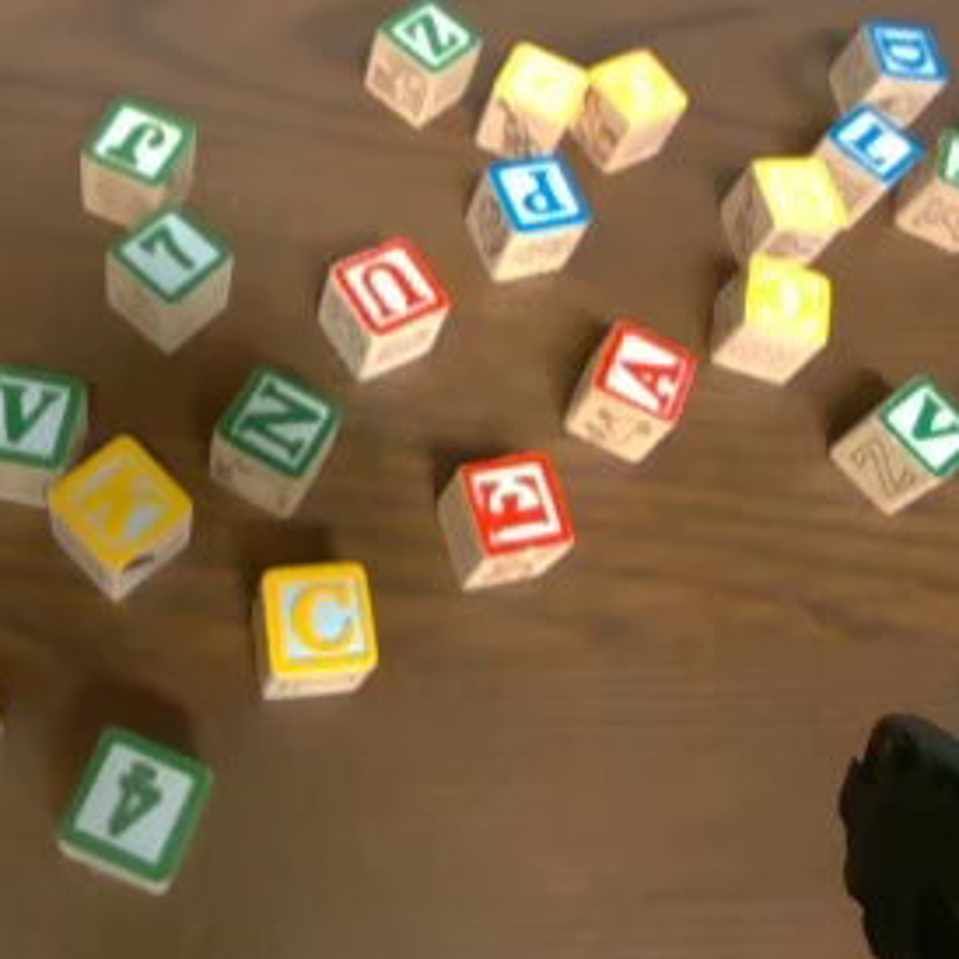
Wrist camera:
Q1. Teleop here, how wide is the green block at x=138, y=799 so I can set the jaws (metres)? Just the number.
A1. 0.030

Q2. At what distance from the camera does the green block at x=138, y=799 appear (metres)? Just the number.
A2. 0.286

